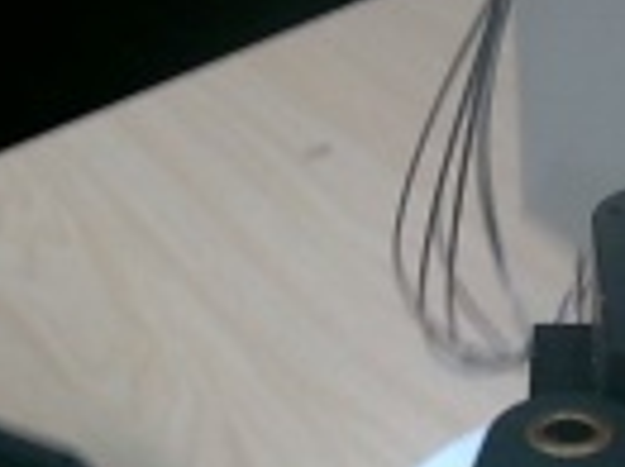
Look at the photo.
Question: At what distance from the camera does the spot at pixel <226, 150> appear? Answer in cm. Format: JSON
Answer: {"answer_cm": 56.1}

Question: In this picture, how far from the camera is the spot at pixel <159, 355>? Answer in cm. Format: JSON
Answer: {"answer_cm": 45.6}

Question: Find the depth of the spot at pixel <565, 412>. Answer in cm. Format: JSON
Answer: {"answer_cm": 7.1}

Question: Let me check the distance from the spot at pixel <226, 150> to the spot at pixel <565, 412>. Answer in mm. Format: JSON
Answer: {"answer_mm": 497}

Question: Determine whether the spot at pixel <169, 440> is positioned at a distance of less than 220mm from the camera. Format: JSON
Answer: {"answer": false}

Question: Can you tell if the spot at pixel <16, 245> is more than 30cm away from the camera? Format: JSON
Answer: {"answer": true}

